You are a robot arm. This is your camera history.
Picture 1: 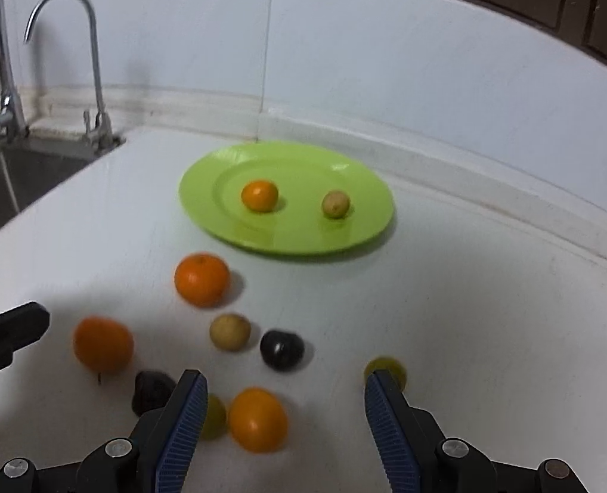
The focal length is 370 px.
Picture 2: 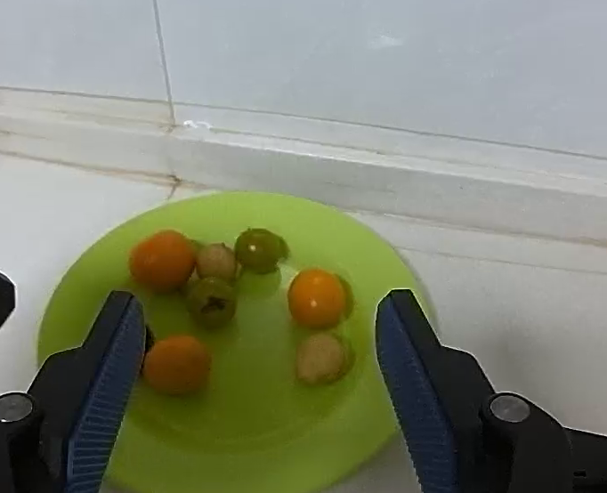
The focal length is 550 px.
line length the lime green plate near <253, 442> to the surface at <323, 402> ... 4.2 centimetres.
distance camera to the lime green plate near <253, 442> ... 26.1 centimetres.
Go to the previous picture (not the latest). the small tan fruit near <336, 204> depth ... 34.5 centimetres.
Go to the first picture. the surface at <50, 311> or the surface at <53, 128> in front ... The surface at <50, 311>.
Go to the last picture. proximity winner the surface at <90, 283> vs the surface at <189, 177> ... The surface at <90, 283>.
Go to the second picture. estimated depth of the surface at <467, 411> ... 8.5 centimetres.
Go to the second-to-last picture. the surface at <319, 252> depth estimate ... 29.4 centimetres.
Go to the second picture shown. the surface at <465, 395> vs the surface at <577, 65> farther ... The surface at <577, 65>.
